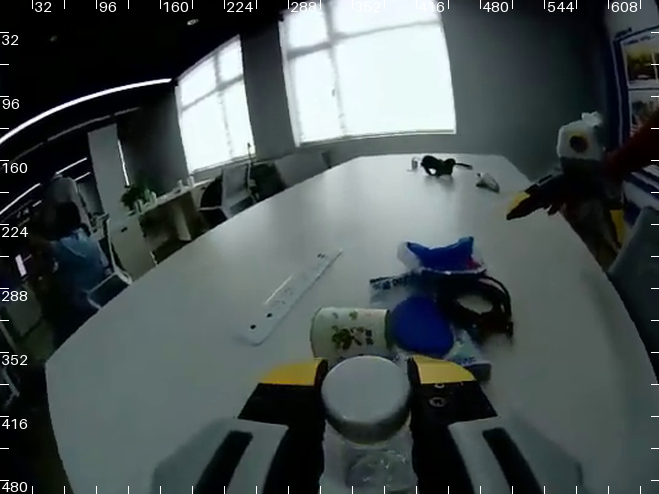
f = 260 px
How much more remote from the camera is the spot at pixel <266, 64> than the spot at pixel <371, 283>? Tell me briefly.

Close to 2088 millimetres.

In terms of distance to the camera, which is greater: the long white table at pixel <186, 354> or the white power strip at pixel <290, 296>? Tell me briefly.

the white power strip

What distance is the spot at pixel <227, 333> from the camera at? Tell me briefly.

About 384 millimetres from the camera.

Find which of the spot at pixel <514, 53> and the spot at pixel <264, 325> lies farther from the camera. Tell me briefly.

The more distant is the spot at pixel <514, 53>.

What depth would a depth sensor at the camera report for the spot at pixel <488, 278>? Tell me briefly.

Looks like 345 millimetres.

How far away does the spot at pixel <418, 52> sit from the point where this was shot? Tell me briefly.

The depth is 1785 millimetres.

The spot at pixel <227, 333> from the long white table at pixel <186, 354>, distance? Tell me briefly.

Close to 84 millimetres.

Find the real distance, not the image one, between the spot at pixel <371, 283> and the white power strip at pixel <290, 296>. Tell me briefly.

Roughly 143 millimetres.

